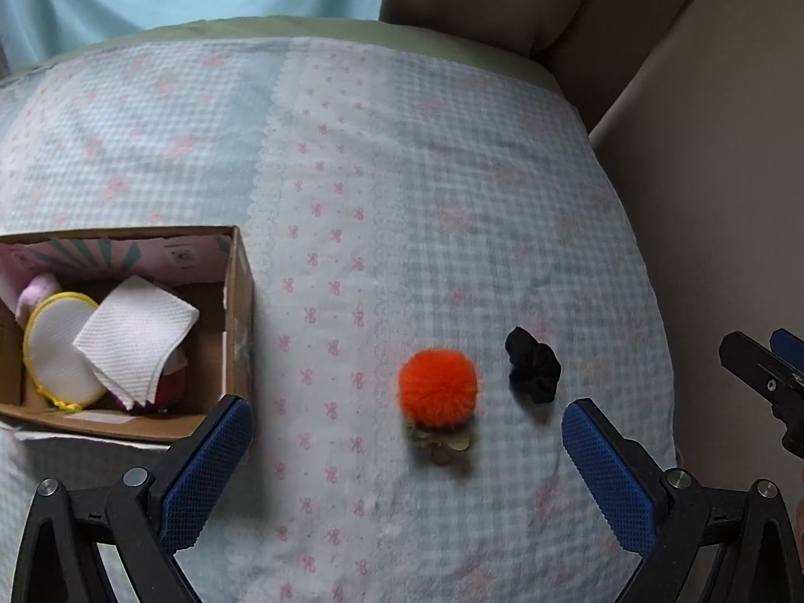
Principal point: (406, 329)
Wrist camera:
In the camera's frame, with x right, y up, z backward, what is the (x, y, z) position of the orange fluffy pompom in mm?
[24, -77, -297]
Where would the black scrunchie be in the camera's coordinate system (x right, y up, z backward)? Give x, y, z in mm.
[123, -78, -345]
